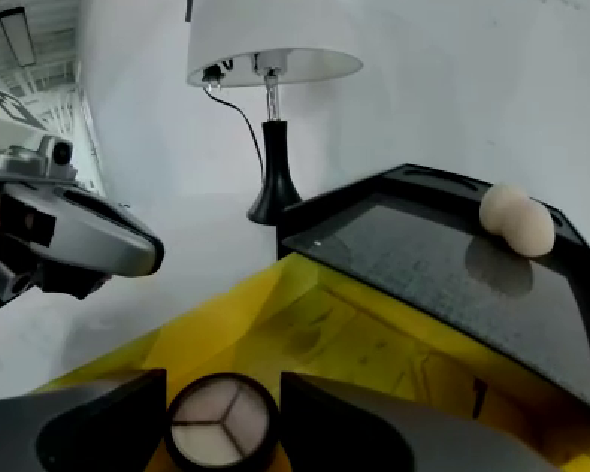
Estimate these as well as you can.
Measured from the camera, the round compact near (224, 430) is 6.7 cm away.
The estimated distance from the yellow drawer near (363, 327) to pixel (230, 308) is 9.3 cm.
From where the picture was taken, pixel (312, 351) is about 13.2 cm away.
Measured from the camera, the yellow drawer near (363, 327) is 15.1 cm away.
